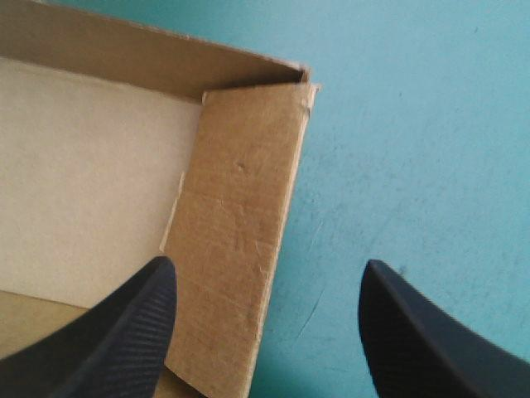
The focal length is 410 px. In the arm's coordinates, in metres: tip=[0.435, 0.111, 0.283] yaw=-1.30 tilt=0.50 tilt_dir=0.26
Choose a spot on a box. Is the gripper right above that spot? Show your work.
Box: at (151, 141)
Going straight down, the gripper lands at: (264, 268)
Offset right in the picture: about -0.086 m
Offset up in the picture: about 0.086 m
Picture right, in the arm's axes = (cos(yaw), sin(yaw)) = (cos(-1.30), sin(-1.30)) = (0.267, -0.964)
Picture up, in the arm's axes = (-sin(yaw), cos(yaw)) = (0.964, 0.267)
Move = offset right * picture right + offset up * picture up = -0.086 * (0.267, -0.964) + 0.086 * (0.964, 0.267) = (0.060, 0.106) m
New position = tip + move = (0.435, 0.111) + (0.060, 0.106) = (0.495, 0.217) m
Distance to move = sqrt(0.060^2 + 0.106^2) = 0.122 m
Lined up (within 0.02 m)? 0.122 >= 0.02, so no
